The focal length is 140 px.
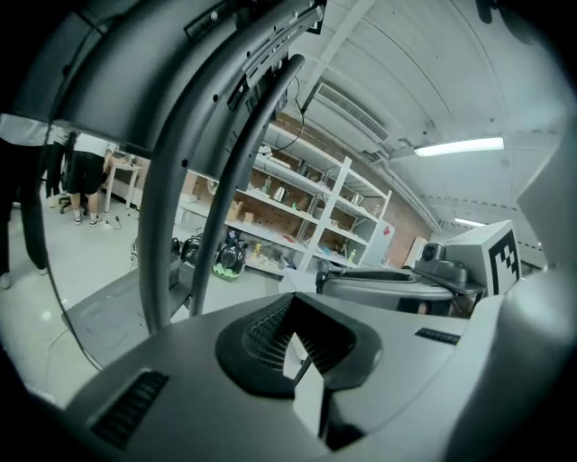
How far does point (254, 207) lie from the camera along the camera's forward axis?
2197 mm

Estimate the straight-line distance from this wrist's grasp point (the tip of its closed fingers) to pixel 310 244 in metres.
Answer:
1.76

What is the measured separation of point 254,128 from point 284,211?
6.670 feet

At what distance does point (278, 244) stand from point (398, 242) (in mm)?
3315

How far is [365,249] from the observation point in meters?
2.14

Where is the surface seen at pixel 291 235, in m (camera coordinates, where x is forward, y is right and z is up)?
(2.444, -0.027, -0.130)

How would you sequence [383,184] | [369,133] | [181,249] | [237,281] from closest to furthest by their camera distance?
[181,249] → [237,281] → [369,133] → [383,184]

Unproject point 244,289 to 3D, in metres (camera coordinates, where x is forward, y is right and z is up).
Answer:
(1.420, -0.547, -0.695)

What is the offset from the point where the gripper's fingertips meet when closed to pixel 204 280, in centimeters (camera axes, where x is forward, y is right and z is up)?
(25.5, -28.4, -10.9)

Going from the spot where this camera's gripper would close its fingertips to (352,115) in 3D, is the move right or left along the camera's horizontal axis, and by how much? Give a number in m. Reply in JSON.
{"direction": "right", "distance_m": 0.834}

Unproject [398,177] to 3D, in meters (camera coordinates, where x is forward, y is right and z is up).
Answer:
(2.302, 2.169, 1.039)

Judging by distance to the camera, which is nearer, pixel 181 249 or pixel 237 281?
pixel 181 249

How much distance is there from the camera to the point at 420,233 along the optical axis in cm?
354.0

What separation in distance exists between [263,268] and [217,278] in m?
0.60

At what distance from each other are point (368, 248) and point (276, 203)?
1682mm

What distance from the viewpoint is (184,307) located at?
2.683 ft

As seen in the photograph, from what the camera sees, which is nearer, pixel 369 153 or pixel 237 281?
pixel 237 281

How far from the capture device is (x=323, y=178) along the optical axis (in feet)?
7.58

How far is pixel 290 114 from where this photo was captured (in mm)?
1942

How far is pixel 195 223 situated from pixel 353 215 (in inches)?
115.34

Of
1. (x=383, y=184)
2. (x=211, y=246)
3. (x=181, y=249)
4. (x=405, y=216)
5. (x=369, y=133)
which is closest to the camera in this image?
(x=211, y=246)

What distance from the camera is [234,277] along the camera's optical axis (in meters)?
1.41

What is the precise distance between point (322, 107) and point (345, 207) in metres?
1.61

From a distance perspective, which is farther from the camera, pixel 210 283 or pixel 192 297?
pixel 210 283

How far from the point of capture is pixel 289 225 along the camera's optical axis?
240.5cm

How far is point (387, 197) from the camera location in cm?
199.1

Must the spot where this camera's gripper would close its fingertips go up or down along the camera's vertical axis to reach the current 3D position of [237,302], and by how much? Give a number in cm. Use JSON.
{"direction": "down", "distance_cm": 67.7}
